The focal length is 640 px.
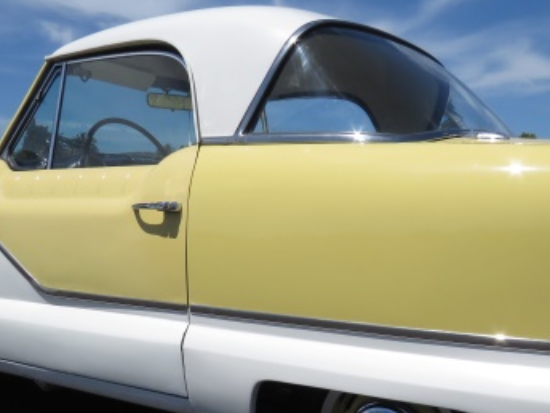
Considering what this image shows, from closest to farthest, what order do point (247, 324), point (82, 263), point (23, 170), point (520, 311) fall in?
point (520, 311)
point (247, 324)
point (82, 263)
point (23, 170)

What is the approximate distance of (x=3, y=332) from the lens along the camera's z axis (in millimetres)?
2634

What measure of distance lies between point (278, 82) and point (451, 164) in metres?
0.75

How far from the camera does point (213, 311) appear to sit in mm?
2072

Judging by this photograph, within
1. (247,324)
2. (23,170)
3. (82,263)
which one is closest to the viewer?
(247,324)

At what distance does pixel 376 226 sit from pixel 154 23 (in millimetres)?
1380

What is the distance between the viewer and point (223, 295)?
204cm

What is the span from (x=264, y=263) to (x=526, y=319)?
77cm

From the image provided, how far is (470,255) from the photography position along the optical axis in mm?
1630

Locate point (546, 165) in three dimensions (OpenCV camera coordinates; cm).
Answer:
(68, -10, 160)

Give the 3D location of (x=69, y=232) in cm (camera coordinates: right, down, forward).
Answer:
(-77, 10, 245)

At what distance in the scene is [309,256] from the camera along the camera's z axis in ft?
6.13

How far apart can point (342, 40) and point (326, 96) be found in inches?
12.7

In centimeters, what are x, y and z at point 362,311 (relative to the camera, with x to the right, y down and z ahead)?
(25, 30, 179)

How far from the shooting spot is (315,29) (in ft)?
7.64

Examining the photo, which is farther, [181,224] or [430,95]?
[430,95]

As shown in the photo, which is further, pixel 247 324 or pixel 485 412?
pixel 247 324

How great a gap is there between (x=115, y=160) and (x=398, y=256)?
1.37 m

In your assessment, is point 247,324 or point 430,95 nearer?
point 247,324

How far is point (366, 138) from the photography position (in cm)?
199

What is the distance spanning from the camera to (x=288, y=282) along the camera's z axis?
1910mm

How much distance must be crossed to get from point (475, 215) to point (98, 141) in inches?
67.6

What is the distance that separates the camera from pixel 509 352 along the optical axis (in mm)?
1600
